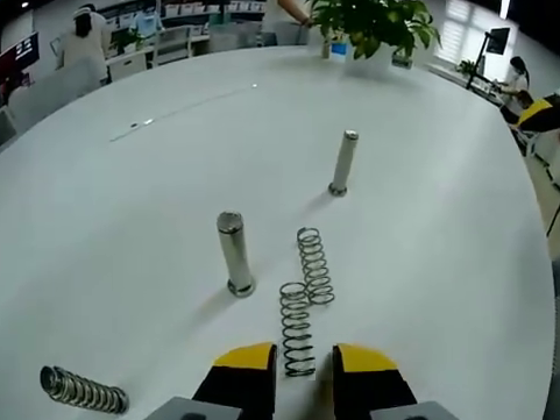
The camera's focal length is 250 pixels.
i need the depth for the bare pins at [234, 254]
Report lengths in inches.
about 4.5 inches
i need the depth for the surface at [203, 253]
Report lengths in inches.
about 6.3 inches
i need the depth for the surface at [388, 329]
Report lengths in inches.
about 4.8 inches
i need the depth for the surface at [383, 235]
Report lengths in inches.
about 7.0 inches
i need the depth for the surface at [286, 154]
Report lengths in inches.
about 10.1 inches
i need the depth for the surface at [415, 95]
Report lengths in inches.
about 22.1 inches
